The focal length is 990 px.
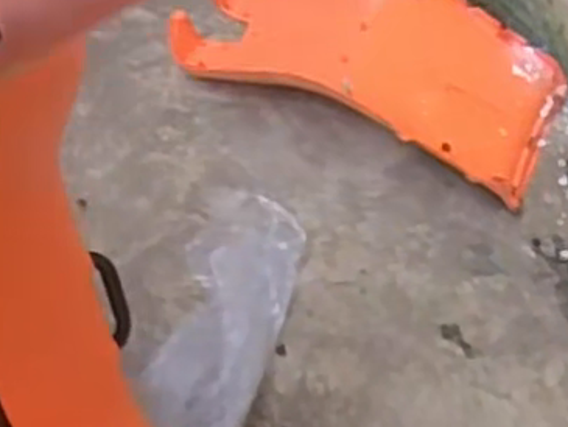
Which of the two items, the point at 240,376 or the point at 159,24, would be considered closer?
the point at 240,376

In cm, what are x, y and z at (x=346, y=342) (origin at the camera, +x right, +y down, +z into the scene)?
(8.1, 16.6, 128.8)

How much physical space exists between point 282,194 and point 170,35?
26.6 centimetres

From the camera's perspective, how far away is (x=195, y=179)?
1.344 meters

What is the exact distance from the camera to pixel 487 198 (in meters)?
1.335

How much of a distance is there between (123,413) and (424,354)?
45.1cm

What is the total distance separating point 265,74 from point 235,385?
0.420 metres

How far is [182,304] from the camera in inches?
51.13

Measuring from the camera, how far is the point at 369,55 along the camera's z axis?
132.1 centimetres

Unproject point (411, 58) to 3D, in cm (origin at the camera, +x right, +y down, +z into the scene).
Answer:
(17.2, -20.8, 132.9)

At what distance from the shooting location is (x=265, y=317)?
1.276 meters

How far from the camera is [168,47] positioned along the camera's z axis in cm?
136.3

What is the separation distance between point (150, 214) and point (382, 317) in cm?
33.7

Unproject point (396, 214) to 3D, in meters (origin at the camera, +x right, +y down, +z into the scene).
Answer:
(0.151, 0.001, 1.338)

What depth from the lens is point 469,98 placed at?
4.392ft

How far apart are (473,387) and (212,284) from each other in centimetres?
35.9

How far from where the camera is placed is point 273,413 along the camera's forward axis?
125.6cm

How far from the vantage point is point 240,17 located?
1382 millimetres

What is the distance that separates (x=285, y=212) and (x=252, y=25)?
0.863ft
